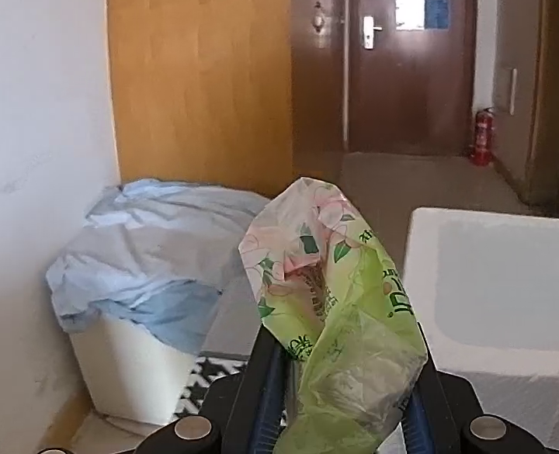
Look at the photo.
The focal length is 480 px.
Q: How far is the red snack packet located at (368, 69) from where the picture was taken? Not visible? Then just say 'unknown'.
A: unknown
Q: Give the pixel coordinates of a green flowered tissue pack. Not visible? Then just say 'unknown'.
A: (335, 334)
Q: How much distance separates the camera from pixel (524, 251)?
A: 29.6 cm.
